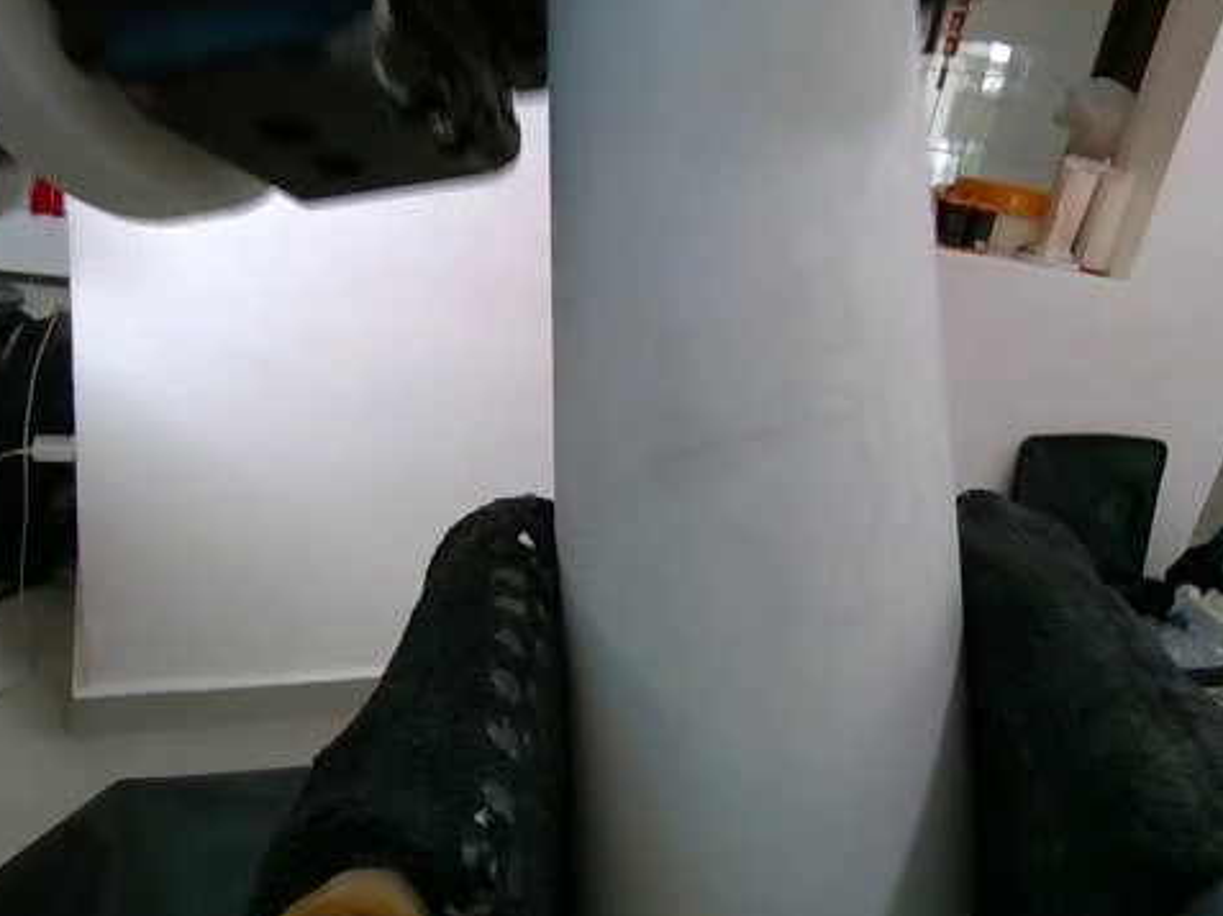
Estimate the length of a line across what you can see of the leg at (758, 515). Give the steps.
Real size ≈ 3.1 cm
Endpoints: (558, 519), (955, 512)
Size in the image = √((955 − 558)² + (519 − 512)²) = 397 px
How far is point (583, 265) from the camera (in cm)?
8.3
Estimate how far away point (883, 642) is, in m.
0.07
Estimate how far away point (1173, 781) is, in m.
0.06
